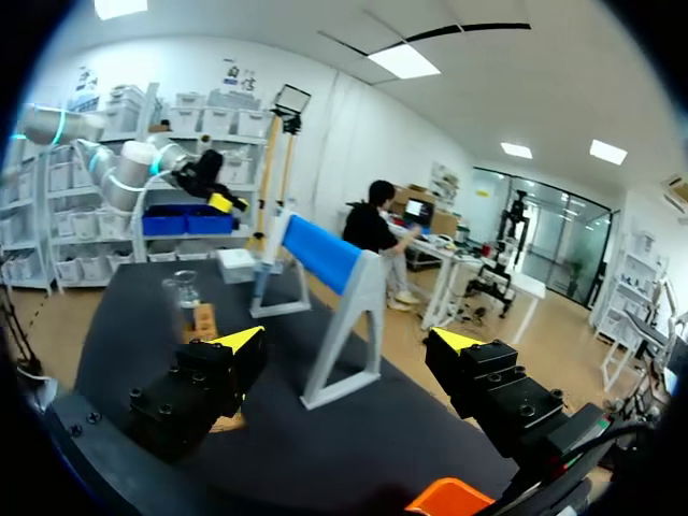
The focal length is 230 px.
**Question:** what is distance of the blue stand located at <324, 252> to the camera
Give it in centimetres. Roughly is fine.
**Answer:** 35

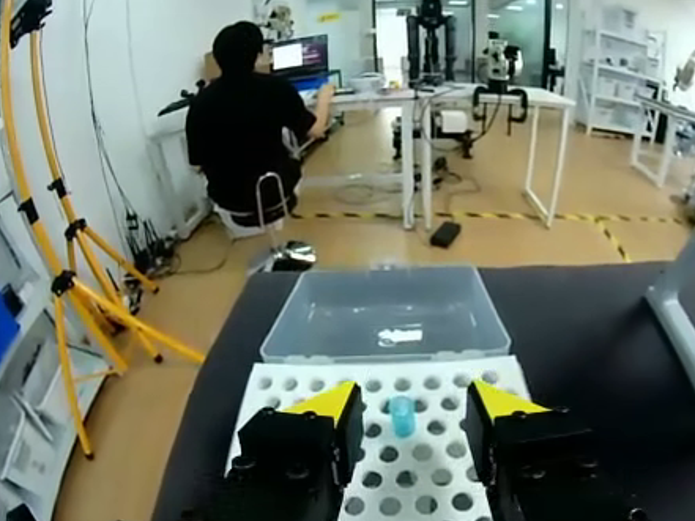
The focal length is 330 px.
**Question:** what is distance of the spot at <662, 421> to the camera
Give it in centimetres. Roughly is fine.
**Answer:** 13

